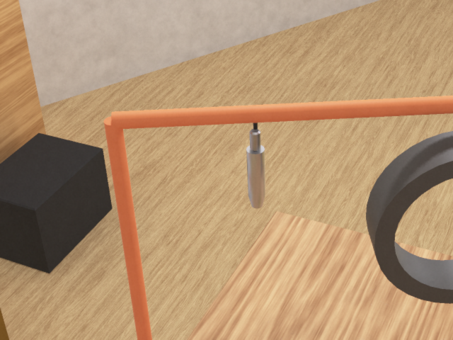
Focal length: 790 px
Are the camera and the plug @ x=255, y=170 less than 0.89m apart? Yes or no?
Yes.

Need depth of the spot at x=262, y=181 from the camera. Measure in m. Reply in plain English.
About 0.40m.

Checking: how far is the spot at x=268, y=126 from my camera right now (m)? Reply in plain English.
Somewhere near 2.81m.

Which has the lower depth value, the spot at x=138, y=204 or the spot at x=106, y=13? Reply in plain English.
The spot at x=138, y=204.

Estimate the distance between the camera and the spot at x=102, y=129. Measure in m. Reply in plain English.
I'd estimate 2.84m.

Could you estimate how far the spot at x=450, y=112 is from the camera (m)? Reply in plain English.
The camera is 0.38m from the spot at x=450, y=112.

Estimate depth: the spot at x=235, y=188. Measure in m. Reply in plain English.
I'd estimate 2.51m.

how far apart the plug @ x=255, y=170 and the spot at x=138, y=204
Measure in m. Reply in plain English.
approx 2.08m

